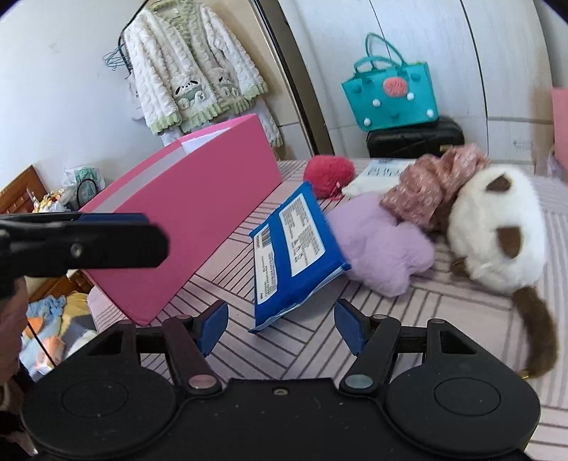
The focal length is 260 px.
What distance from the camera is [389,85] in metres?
0.66

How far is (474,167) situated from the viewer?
139 mm

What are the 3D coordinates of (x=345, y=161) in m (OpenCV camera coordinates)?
(0.077, -0.101, 0.297)

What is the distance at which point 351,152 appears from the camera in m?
1.08

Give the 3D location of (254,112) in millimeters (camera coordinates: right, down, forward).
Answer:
(-125, -653, 1163)

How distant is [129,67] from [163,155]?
1249mm

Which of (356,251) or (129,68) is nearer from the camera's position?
(356,251)

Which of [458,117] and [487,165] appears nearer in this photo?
[487,165]

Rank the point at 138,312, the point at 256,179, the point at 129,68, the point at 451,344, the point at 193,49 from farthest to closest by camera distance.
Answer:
the point at 129,68, the point at 193,49, the point at 256,179, the point at 138,312, the point at 451,344

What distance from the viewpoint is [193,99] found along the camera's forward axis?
889 mm

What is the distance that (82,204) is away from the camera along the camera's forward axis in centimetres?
105.4

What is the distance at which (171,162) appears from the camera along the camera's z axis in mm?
438

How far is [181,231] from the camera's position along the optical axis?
0.26 m

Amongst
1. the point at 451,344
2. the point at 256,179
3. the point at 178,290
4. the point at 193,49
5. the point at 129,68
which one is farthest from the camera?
the point at 129,68

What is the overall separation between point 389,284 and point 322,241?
0.181 feet

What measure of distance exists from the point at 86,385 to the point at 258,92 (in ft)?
4.01

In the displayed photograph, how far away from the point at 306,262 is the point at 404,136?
2.512 ft

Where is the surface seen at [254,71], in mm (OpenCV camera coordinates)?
(-114, -777, 986)

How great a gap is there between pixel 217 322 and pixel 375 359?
0.07 metres

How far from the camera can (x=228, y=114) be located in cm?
101.6

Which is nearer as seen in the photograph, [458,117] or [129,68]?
[458,117]

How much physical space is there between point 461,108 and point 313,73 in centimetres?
60.2

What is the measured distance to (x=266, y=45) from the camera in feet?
3.17
